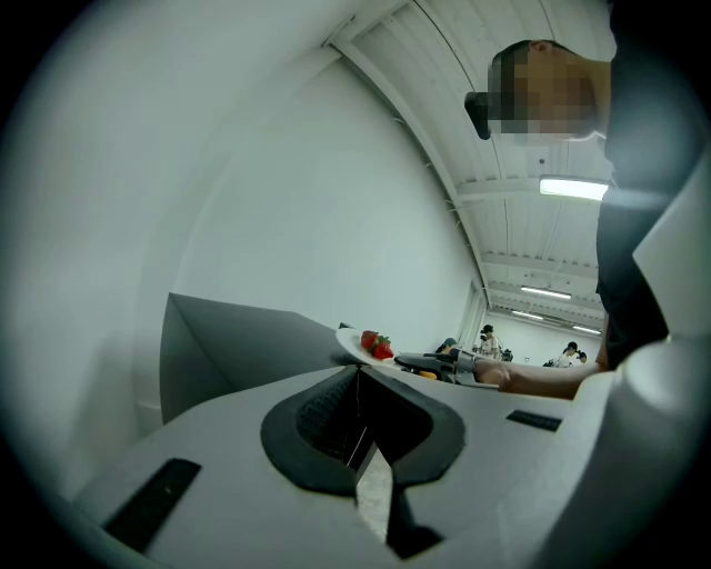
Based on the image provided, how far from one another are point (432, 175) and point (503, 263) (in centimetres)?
221.8

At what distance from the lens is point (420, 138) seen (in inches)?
48.40

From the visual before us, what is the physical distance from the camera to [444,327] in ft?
7.396

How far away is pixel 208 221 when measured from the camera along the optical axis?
1.699 ft

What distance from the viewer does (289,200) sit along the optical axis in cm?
72.8

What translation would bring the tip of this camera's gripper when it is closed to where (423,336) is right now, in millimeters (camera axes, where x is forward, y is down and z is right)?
(1735, 564, 786)

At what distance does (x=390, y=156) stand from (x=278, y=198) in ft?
3.225

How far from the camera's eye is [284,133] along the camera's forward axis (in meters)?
0.635

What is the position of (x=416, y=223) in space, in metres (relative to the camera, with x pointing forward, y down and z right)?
(1.436, -0.547, 0.546)

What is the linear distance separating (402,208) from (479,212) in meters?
1.579

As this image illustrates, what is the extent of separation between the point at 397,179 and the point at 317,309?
1165 millimetres

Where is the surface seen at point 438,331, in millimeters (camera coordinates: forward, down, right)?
(2115, 658, 1122)

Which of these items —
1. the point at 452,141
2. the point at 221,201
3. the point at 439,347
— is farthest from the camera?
the point at 439,347

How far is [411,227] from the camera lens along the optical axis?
139.8 cm

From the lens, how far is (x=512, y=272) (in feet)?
8.893

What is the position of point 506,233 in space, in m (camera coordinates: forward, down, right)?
(2.038, -0.774, 2.325)

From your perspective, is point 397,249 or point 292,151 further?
point 397,249

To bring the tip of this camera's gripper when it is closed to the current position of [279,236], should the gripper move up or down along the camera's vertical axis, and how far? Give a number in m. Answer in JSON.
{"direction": "up", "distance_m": 0.276}

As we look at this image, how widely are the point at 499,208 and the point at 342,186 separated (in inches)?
85.57

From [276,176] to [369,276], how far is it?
80.7cm

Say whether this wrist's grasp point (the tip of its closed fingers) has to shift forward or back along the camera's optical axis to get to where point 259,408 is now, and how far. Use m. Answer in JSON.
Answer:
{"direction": "back", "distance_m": 0.053}

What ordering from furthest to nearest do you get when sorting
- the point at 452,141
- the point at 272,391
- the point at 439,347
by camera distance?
the point at 439,347 → the point at 452,141 → the point at 272,391

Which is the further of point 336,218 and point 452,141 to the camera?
point 452,141

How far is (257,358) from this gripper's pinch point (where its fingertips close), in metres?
0.134

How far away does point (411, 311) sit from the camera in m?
1.572

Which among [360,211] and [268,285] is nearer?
[268,285]

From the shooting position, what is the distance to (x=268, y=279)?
0.725m
